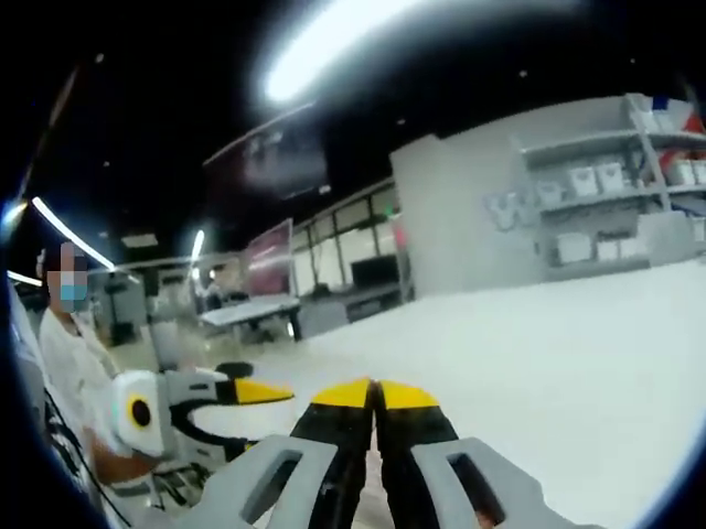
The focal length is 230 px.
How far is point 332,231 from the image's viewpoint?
4678 mm

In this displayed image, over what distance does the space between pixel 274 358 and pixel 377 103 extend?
273.8 centimetres

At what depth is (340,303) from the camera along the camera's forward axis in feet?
7.812

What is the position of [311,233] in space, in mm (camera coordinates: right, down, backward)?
(-1245, -902, -4995)

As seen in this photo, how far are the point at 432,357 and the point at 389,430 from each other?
0.397 m

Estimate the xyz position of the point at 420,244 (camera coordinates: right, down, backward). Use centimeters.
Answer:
(71.0, -40.4, -309.3)

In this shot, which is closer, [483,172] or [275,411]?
[275,411]

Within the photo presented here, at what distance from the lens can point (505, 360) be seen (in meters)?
0.330

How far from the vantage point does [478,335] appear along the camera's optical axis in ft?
1.624

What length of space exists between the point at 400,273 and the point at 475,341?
2.596 m

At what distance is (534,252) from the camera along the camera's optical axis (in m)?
2.236

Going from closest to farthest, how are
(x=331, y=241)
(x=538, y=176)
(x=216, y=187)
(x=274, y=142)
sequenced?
(x=274, y=142) < (x=216, y=187) < (x=538, y=176) < (x=331, y=241)

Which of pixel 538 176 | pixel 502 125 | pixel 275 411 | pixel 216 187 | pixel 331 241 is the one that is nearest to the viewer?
pixel 275 411

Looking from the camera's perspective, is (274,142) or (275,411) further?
(274,142)

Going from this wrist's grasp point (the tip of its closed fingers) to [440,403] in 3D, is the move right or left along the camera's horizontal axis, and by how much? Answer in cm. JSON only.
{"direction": "right", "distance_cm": 8.4}

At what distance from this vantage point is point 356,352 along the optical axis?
54.7 cm

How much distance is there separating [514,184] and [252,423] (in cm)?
310.0

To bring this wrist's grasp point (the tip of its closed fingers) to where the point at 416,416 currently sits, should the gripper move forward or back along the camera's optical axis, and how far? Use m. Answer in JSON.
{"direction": "back", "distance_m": 0.053}

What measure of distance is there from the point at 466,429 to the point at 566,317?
0.439 m

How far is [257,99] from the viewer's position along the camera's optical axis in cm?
167.4

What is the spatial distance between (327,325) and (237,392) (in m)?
2.461

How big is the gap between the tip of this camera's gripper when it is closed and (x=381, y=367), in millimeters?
328

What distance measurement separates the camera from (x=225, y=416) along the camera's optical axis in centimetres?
26.2

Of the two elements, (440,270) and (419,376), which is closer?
(419,376)

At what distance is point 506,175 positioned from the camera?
233.1 centimetres

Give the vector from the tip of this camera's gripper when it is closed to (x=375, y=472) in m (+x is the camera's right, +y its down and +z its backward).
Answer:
(-0.005, 0.129, -0.032)

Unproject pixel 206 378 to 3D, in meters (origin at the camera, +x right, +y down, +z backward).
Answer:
(-0.135, 0.088, -0.147)
